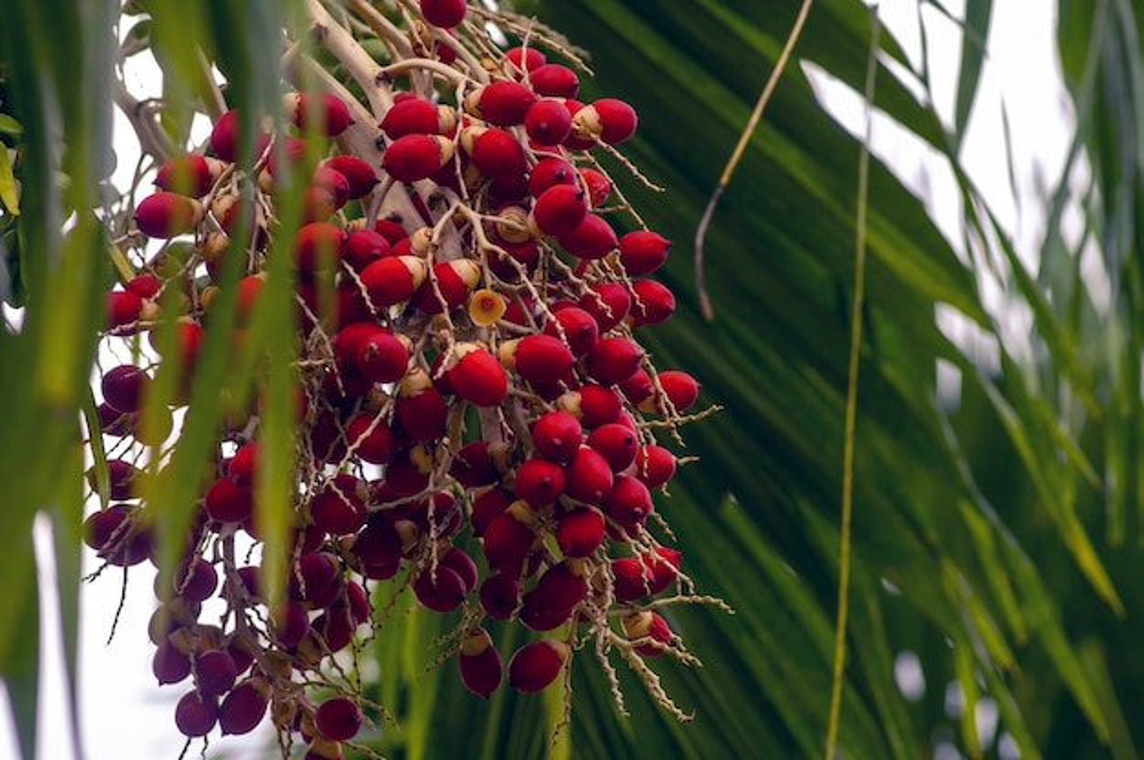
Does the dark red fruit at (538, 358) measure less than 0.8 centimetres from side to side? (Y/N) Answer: N
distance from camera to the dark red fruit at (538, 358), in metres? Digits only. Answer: 1.011
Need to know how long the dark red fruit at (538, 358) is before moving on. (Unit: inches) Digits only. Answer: 1.2
